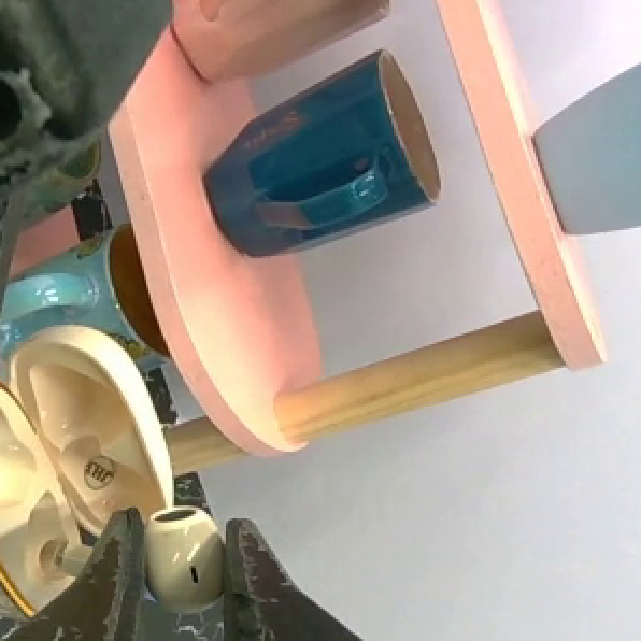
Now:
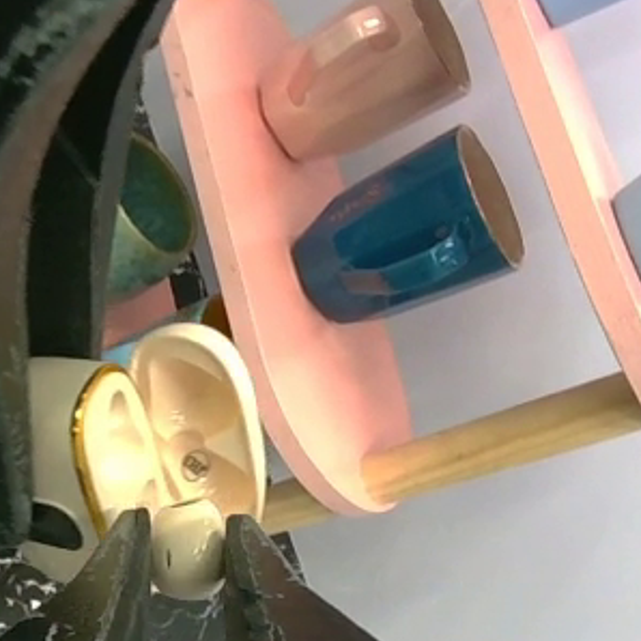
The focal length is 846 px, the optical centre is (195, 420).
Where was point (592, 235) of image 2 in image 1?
[518, 173]
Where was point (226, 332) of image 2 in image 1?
[136, 265]
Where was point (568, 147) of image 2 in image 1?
[496, 78]
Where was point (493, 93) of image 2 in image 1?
[415, 16]
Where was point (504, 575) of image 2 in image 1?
[410, 508]
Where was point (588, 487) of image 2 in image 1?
[492, 421]
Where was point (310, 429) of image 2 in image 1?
[224, 369]
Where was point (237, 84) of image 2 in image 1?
out of view
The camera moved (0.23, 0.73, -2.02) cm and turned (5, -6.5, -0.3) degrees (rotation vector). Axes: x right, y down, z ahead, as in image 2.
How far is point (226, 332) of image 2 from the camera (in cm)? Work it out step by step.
Match in image 1: (136, 265)
Lens distortion: small
Without the rotation = (136, 265) rotated by (-5, 6.5, 0.3) degrees = (233, 340)
Parallax in y = 340 − 332 = 8 px, too small to triangulate
Depth ≈ 48.9 cm
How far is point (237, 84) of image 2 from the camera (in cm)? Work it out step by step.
Match in image 1: out of view, so can't triangulate
Depth ≈ 51.4 cm
